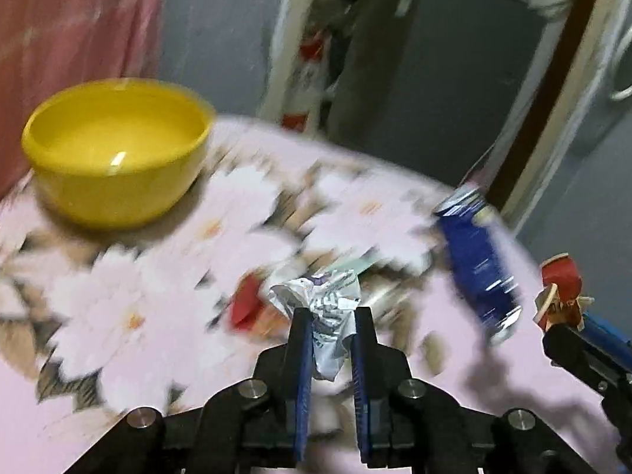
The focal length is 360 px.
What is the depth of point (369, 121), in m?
1.158
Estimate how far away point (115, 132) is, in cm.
25.9
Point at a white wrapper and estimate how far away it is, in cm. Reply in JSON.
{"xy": [330, 293], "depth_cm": 12.2}
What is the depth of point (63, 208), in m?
0.183
